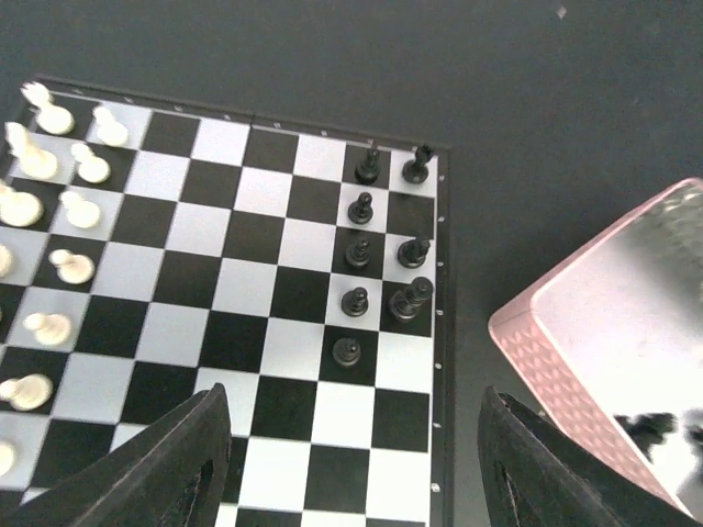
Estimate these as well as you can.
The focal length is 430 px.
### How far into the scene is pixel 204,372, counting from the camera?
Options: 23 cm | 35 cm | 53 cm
23 cm

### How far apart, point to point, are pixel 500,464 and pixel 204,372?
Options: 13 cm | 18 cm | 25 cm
18 cm

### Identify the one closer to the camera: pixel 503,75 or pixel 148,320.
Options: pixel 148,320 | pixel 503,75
pixel 148,320

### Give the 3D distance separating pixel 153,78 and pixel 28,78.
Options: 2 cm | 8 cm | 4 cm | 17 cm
8 cm

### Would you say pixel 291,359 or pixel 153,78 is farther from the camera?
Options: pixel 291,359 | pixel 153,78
pixel 153,78

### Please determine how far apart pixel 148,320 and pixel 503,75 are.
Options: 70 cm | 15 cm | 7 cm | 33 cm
33 cm

